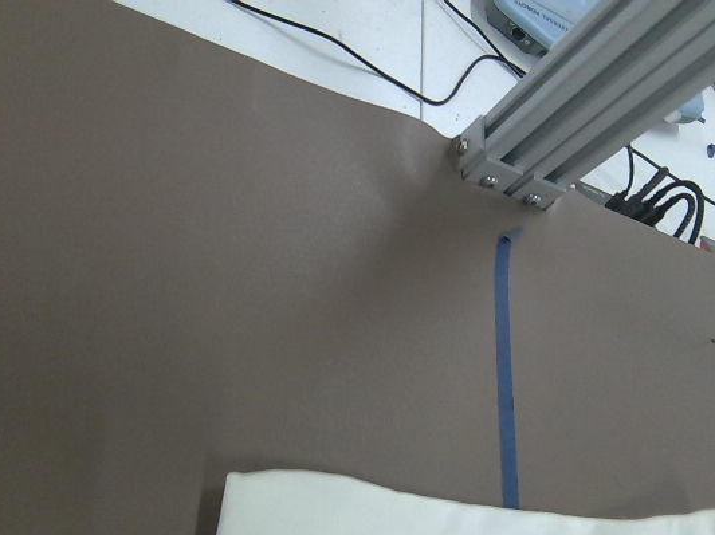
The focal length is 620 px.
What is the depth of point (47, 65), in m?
0.277
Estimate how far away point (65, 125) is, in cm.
27.0
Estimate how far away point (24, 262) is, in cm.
24.2
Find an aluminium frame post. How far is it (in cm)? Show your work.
Location: (592, 93)
Edges: (574, 25), (649, 127)
Apparent size = √((649 − 574)² + (127 − 25)²) = 127 px
True size ≈ 6.6 cm
Distance from the camera = focal length × true size / apparent size = 620 × 6.6 / 127 = 32.2 cm
